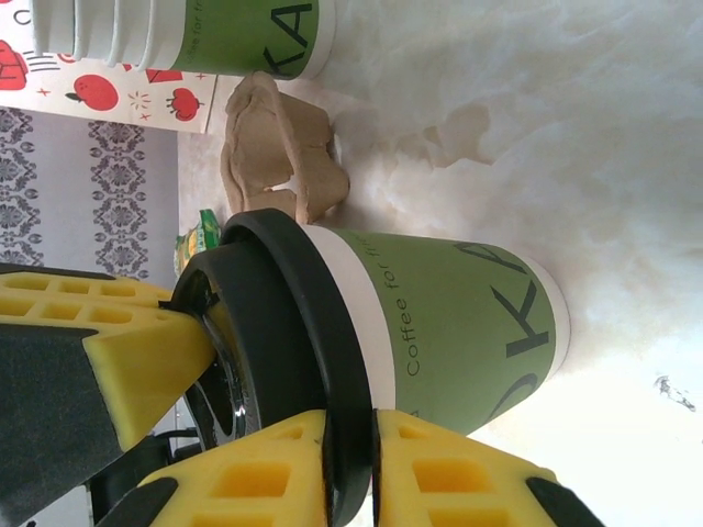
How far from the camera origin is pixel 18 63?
0.368m

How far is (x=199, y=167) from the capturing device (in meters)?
0.527

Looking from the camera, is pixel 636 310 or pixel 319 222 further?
pixel 319 222

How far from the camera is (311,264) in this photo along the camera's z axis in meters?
0.096

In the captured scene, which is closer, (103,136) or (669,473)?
(669,473)

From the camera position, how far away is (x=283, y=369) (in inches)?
3.56

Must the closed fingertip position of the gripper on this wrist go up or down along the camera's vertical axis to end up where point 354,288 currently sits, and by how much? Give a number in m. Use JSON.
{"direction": "up", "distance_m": 0.031}

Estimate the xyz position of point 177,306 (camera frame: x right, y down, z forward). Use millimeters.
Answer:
(-54, 12, 132)

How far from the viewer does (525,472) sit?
6.5 centimetres

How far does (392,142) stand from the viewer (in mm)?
235

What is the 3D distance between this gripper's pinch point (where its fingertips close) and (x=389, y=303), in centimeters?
3.1

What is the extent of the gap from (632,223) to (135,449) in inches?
16.10

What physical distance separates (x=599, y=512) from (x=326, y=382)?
0.444 ft

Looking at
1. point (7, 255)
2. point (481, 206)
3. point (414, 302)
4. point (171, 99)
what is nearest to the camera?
point (414, 302)

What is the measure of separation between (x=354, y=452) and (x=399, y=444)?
0.059 feet

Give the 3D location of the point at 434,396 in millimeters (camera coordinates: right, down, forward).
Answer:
(21, 32, 109)

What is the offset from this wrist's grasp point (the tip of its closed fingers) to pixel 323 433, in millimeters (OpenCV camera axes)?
(-6, -6, -16)

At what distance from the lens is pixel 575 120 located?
15.4 centimetres

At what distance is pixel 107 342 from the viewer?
106mm

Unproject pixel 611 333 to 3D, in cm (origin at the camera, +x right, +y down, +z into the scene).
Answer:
(9.0, 2.3, 14.9)

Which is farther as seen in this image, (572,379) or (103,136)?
(103,136)

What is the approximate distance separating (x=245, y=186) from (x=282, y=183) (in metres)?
0.027

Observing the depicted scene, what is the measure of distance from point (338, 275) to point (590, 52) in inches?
4.83

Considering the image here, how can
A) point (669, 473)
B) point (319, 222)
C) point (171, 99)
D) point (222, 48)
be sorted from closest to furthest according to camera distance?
point (669, 473)
point (222, 48)
point (319, 222)
point (171, 99)

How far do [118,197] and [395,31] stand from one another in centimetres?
54.1

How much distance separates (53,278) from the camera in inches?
5.24

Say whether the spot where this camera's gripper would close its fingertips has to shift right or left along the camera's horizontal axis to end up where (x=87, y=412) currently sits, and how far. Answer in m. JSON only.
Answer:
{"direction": "left", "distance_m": 0.067}
